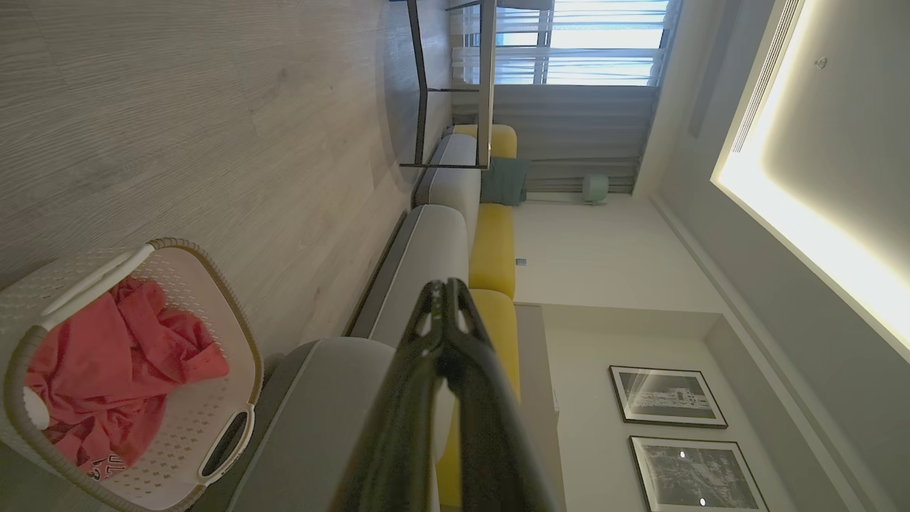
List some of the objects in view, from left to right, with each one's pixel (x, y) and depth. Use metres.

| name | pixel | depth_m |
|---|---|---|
| red cloth | [104, 375] | 0.362 |
| white laundry basket | [206, 426] | 0.465 |
| teal pillow | [502, 183] | 3.274 |
| gray curtain | [567, 134] | 3.992 |
| white sheer curtain | [576, 42] | 3.613 |
| green lamp | [595, 187] | 4.016 |
| black framed picture | [664, 397] | 2.299 |
| black framed picture | [676, 475] | 1.884 |

